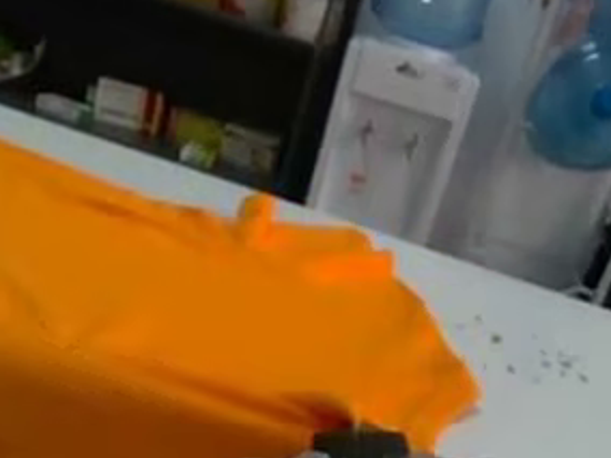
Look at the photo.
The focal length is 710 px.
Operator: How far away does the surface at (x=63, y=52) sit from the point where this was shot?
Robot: 2.06 m
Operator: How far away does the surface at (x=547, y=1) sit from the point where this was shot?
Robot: 1.53 m
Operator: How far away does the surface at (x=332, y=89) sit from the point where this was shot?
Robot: 1.86 m
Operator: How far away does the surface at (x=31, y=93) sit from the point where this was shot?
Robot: 2.09 m
